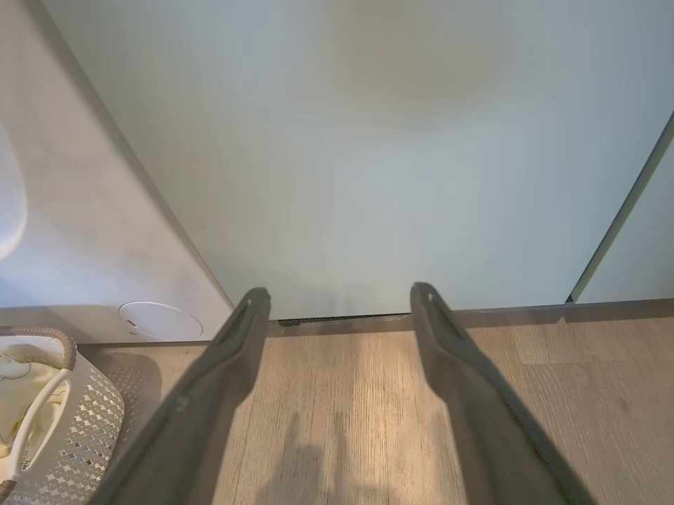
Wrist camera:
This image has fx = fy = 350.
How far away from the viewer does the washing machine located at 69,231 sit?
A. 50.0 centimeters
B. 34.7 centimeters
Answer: B. 34.7 centimeters
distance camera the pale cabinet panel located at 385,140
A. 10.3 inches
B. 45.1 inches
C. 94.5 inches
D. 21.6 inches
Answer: A. 10.3 inches
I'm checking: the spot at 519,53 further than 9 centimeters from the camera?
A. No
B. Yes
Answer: B. Yes
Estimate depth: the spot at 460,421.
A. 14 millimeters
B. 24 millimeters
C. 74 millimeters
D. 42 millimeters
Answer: C. 74 millimeters
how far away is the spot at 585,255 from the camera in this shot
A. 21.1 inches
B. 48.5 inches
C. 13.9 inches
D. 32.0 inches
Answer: C. 13.9 inches
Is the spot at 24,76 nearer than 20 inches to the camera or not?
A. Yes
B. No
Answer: A. Yes
